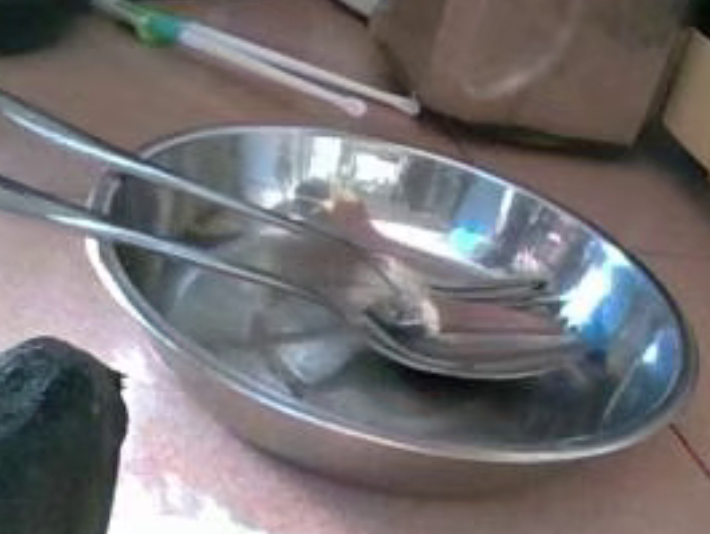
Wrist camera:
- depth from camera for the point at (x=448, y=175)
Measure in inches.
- about 13.8 in
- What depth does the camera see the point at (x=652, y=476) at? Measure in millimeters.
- about 287 mm
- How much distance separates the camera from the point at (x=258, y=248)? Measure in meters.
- about 0.315 m
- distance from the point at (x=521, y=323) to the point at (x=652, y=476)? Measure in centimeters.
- about 5.7 cm
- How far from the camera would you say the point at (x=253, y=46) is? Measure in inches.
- about 19.2 in
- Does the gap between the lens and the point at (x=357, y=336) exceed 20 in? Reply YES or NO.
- NO
